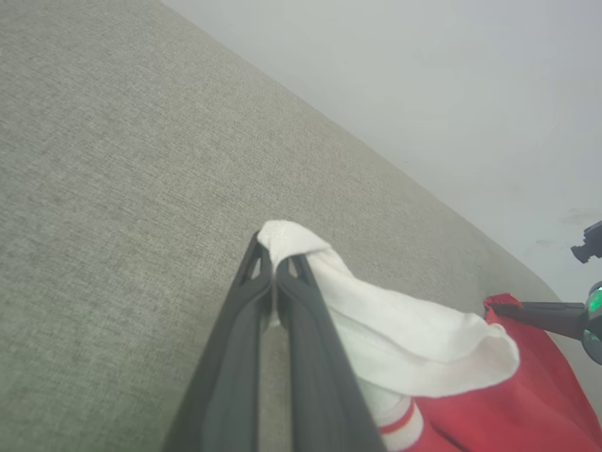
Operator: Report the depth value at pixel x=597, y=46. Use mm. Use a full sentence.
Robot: The depth of pixel x=597, y=46 is 480 millimeters.
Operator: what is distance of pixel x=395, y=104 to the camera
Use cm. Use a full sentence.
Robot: The range from the camera to pixel x=395, y=104 is 57.4 centimeters.
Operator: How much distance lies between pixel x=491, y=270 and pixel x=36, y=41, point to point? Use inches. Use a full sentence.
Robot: From pixel x=491, y=270 to pixel x=36, y=41 it is 20.0 inches.
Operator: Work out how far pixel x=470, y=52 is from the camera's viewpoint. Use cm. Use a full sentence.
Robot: Relative to the camera, pixel x=470, y=52 sits at a depth of 50.3 centimeters.
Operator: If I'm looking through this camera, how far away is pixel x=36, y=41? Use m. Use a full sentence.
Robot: Along the camera's viewing axis, pixel x=36, y=41 is 0.180 meters out.
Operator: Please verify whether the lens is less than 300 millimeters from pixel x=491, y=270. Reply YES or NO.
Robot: NO
